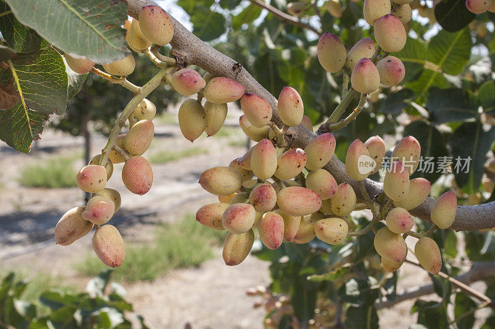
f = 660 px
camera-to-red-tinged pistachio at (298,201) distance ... 13.5 inches
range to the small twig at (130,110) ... 13.0 inches
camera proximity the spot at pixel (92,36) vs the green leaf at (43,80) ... the spot at pixel (92,36)
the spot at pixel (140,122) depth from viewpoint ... 13.5 inches
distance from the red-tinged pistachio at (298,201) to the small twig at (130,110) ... 3.8 inches
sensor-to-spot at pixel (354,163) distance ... 14.5 inches
